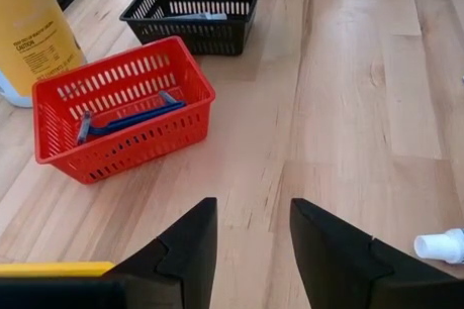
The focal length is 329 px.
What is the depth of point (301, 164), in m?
0.292
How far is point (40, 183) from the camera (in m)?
0.312
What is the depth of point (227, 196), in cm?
28.0
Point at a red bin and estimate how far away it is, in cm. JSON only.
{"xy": [62, 139], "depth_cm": 30.3}
